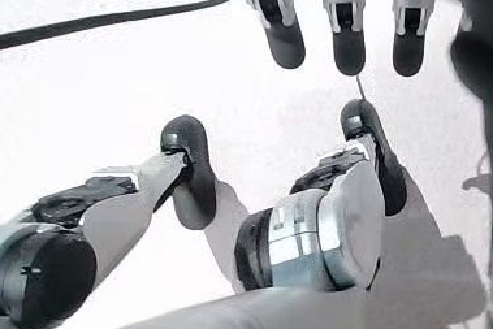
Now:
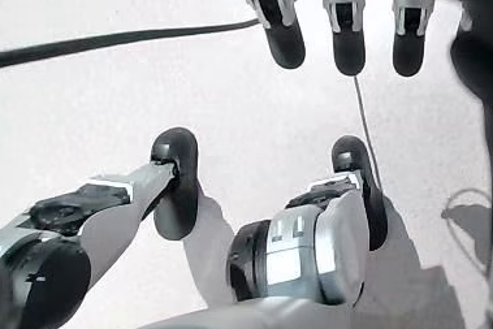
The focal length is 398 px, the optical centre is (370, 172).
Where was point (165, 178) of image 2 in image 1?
[177, 167]
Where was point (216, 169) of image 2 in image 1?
[227, 152]
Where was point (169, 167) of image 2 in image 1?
[180, 156]
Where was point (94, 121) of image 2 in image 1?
[104, 116]
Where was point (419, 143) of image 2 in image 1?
[430, 107]
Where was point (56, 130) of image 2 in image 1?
[69, 129]
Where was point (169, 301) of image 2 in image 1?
[196, 287]
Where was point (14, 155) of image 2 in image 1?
[33, 157]
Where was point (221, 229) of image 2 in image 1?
[239, 212]
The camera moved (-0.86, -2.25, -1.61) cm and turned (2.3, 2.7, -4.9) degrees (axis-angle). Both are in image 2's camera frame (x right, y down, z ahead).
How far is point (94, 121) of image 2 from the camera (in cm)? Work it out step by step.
In image 1: (104, 116)
Lens distortion: too large to triangulate
Estimated depth ~ 72.0 cm
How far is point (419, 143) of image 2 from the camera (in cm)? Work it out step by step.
In image 1: (430, 107)
Lens distortion: small
Without the rotation = (430, 107) rotated by (-2.3, -2.7, 4.9) degrees = (415, 128)
Disparity in y = 128 - 143 = -15 px
Pixels from centre = 128 - 172 = -44 px
Depth = (focal length * move down - pixels from centre * move ahead) / disparity = (398 * (-2.25) - (-44) * (-1.61)) / (-15) = (-895.5 - 70.84) / (-15) = -966.34 / (-15) = 64.4 cm
